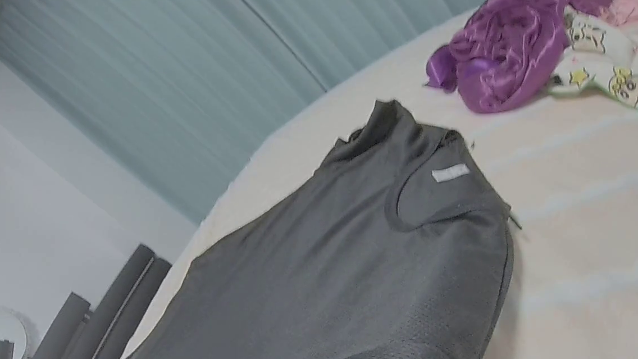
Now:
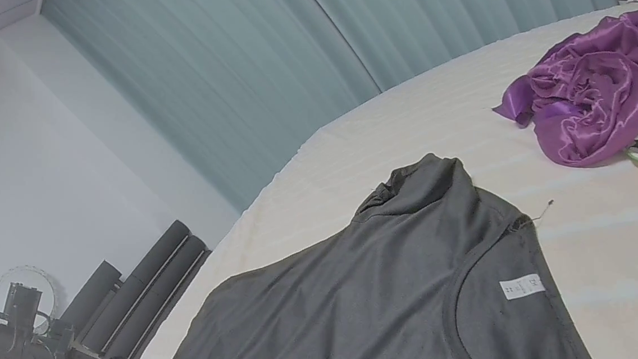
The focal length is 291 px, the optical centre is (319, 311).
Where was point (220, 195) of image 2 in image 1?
[181, 214]
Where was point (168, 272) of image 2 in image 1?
[137, 296]
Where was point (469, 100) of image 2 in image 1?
[403, 80]
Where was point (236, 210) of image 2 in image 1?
[196, 224]
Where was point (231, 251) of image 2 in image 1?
[191, 259]
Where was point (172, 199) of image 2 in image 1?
[134, 223]
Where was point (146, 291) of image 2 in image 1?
[117, 318]
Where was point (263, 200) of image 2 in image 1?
[220, 208]
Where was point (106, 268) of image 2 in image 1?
[74, 300]
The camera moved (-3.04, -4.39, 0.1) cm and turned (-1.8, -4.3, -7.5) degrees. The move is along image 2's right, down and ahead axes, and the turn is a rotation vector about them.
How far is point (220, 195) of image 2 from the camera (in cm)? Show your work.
Match in image 1: (181, 214)
Lens distortion: too large to triangulate
Estimated depth: about 242.2 cm
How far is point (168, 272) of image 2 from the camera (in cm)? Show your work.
Match in image 1: (137, 296)
Lens distortion: too large to triangulate
Estimated depth: about 203.2 cm
